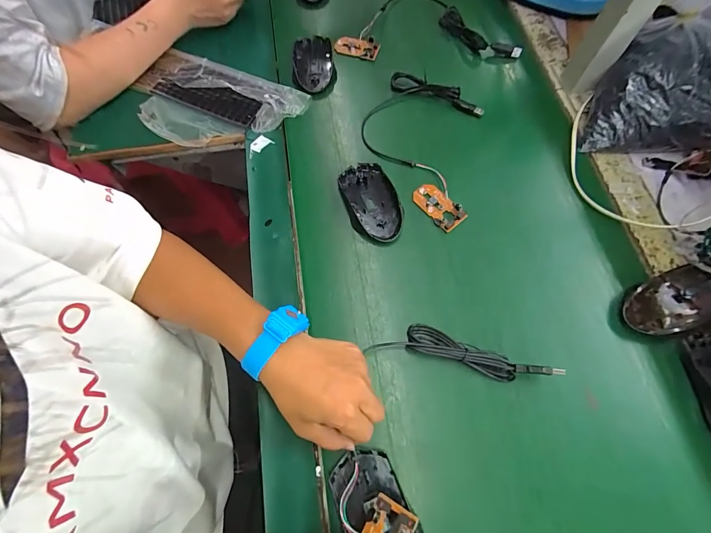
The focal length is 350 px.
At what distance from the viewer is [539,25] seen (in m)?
0.586

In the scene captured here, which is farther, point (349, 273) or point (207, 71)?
point (207, 71)

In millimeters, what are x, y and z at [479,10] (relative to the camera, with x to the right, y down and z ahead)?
(228, -476, 655)

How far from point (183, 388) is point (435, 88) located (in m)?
0.522

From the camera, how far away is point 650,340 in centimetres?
39.4

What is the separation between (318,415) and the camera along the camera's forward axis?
0.290 m

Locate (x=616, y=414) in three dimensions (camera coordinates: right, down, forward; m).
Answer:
(0.277, 0.157, 0.384)

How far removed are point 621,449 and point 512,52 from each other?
0.551 meters

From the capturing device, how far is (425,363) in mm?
385

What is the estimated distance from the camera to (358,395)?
29.8 cm

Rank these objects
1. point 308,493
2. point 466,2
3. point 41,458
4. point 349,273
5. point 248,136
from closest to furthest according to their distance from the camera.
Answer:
1. point 41,458
2. point 308,493
3. point 349,273
4. point 248,136
5. point 466,2

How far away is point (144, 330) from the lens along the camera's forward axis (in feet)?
1.134

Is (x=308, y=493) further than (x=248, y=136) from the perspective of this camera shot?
No

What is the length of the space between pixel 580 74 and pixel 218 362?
2.195 feet

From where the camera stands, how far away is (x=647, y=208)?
17.72 inches

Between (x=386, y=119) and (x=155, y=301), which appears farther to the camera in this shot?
(x=386, y=119)

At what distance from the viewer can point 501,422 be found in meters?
0.377

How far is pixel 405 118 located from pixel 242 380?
447 mm

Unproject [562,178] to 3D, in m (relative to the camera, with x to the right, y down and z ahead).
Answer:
(0.272, -0.116, 0.469)

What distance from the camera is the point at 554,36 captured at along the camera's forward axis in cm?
57.0

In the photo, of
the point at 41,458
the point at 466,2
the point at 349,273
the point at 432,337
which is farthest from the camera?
the point at 466,2

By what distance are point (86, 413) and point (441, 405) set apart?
31.2 cm

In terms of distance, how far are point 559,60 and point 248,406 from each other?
70.2 cm
